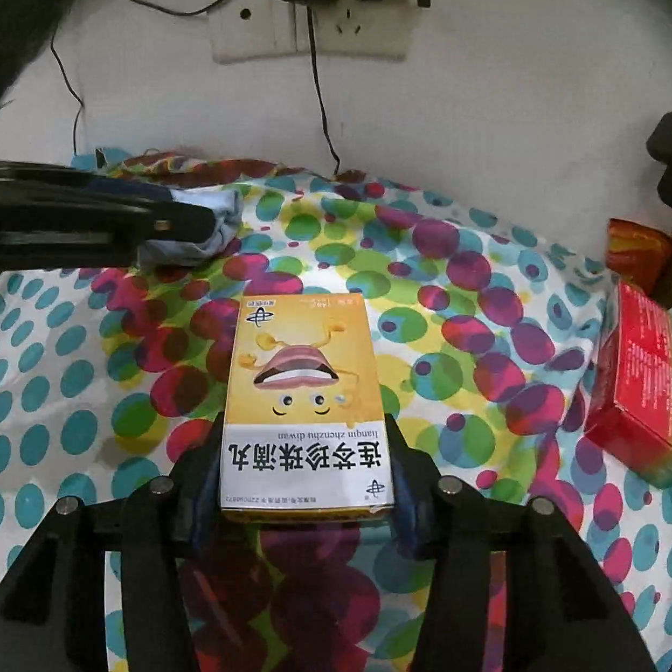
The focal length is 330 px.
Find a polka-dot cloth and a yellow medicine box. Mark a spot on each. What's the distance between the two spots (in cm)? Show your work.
Polka-dot cloth: at (34, 402), depth ~ 14.3 cm
Yellow medicine box: at (304, 402), depth ~ 10.2 cm
Gap in the image plane ~ 15.6 cm
Depth gap = 14.3 - 10.2 = 4.1 cm
Total distance = sqrt(gap in the image plane**2 + depth gap**2) = sqrt(15.6**2 + 4.1**2) = 16.1 cm
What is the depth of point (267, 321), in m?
0.123
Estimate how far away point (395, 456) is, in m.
0.089
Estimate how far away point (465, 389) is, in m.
0.136
